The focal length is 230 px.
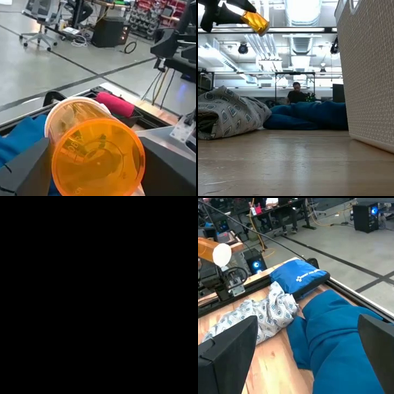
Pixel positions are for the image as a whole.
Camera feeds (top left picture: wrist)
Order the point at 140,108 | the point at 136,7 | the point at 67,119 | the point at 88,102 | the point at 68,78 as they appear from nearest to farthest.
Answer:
the point at 67,119 < the point at 88,102 < the point at 140,108 < the point at 68,78 < the point at 136,7

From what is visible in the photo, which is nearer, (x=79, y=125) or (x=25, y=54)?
(x=79, y=125)

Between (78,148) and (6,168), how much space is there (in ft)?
0.09

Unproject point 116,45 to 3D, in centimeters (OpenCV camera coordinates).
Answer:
(39.5, -116.5, 513.4)

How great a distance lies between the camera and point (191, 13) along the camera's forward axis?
0.44 m

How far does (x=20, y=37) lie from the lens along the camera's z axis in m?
3.92

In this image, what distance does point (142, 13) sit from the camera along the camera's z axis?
5.76 metres

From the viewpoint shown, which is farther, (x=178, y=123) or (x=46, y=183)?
(x=178, y=123)

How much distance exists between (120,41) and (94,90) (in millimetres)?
4545

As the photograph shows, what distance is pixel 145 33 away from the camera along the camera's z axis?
5990 mm

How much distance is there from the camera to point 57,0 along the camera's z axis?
415.2cm

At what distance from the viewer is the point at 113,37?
16.086 feet

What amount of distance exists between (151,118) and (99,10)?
506.3 cm

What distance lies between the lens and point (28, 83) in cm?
261.7

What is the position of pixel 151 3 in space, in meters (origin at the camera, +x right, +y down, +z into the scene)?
(1.269, -2.296, 5.681)

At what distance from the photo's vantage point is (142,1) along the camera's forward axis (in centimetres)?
564.6

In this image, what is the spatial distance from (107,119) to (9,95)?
237.9 cm
